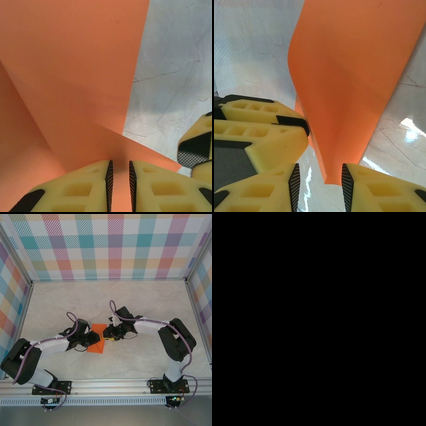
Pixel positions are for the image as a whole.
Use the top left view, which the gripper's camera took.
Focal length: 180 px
1. How far left or right should I steer the arm to line up with the sheet seen at (66, 57), in cm?
Left 3.0 cm
2. Project the fingertip-to-sheet seen at (66, 57) vector onto the approach axis: how long is it, in cm?
3.5 cm
